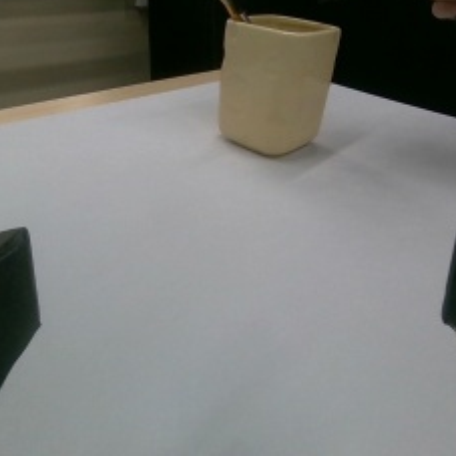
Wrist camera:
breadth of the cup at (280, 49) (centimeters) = 10
